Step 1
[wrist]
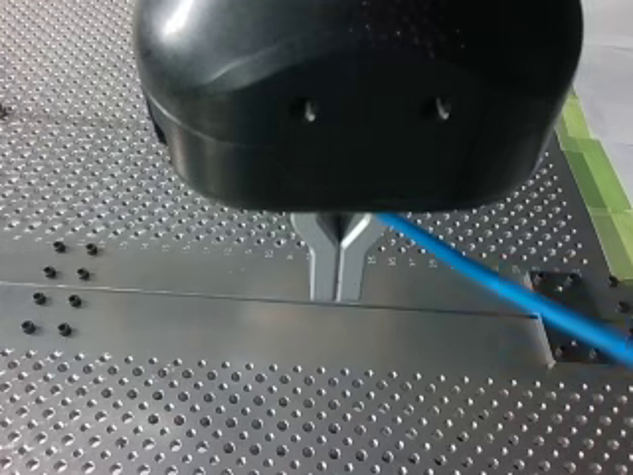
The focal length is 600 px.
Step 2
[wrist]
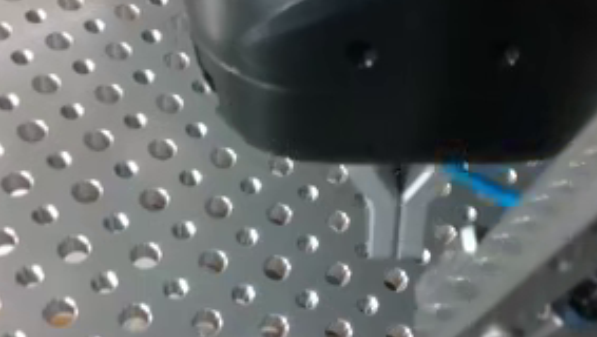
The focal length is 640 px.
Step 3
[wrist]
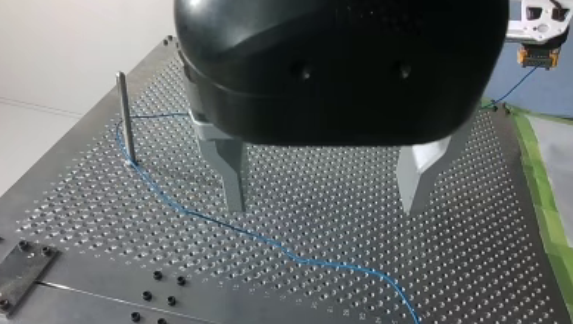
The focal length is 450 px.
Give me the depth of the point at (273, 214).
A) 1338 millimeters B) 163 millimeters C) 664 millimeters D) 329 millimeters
C
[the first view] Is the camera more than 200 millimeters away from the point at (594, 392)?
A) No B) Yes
B
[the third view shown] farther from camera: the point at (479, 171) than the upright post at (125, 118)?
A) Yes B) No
A
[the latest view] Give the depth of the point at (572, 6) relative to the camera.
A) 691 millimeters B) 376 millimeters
A
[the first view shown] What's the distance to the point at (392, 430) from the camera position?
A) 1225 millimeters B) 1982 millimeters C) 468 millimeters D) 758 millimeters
C
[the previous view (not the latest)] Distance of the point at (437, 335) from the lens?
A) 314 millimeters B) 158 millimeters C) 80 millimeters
C
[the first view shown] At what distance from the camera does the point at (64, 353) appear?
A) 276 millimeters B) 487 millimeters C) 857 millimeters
B
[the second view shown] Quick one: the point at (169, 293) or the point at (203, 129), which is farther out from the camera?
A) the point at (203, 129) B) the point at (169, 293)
A
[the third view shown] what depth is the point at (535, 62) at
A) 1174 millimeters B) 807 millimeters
B
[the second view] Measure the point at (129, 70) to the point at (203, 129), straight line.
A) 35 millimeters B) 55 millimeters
A
